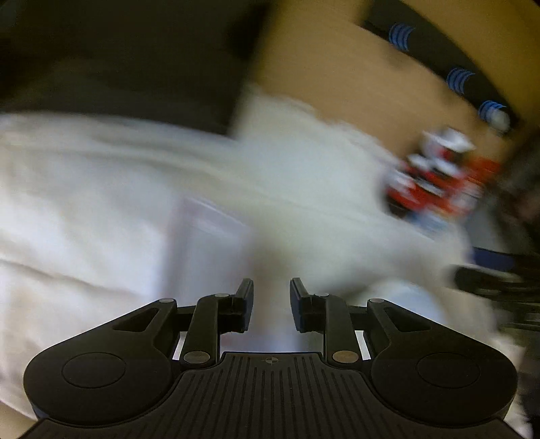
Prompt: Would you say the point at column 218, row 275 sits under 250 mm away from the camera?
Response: no

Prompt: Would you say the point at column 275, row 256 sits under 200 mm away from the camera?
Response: no

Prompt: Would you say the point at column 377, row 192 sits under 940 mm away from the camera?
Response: yes

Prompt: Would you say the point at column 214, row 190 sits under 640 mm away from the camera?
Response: yes

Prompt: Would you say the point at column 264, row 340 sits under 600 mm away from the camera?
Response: yes

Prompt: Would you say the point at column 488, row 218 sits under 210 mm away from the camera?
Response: no

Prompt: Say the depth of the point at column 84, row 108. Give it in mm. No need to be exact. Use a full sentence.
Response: In this image, the depth of the point at column 84, row 108 is roughly 284 mm.

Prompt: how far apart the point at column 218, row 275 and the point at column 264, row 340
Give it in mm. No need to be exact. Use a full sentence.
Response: The vector from the point at column 218, row 275 to the point at column 264, row 340 has a length of 102 mm.

